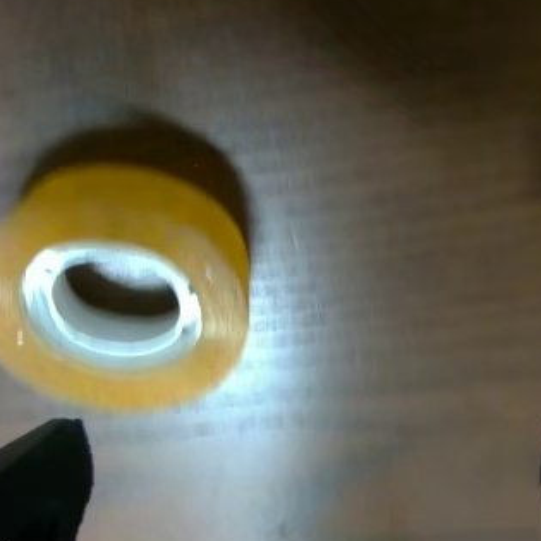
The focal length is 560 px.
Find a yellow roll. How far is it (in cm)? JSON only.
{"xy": [103, 212], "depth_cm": 11.2}
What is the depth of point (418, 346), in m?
0.150
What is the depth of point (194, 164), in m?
0.122
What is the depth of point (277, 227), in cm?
13.1
